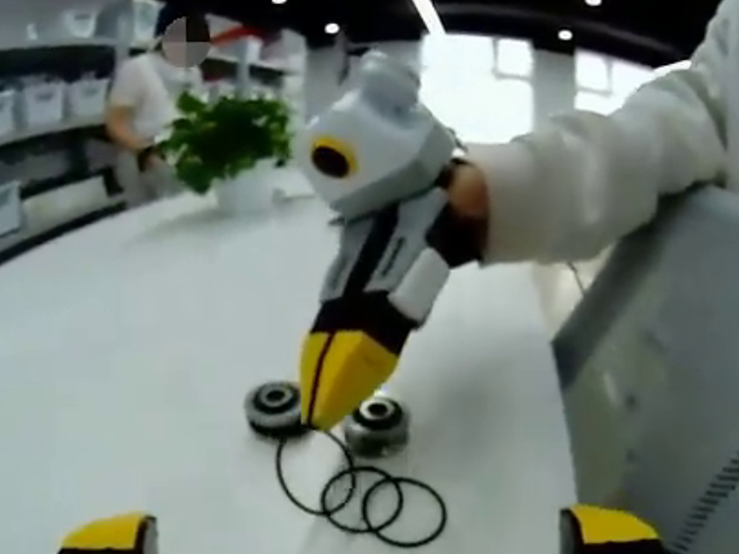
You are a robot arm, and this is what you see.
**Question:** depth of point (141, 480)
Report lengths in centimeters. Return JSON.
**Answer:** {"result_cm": 17.6}

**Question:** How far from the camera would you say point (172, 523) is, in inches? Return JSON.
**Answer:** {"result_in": 6.0}

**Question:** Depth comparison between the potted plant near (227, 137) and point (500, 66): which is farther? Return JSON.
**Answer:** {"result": "point (500, 66)"}

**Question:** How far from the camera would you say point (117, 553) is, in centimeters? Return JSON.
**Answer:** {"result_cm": 6.0}

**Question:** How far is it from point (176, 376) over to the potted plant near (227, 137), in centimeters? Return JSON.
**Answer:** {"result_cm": 63.1}

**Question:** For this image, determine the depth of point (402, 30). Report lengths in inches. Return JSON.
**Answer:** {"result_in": 172.0}

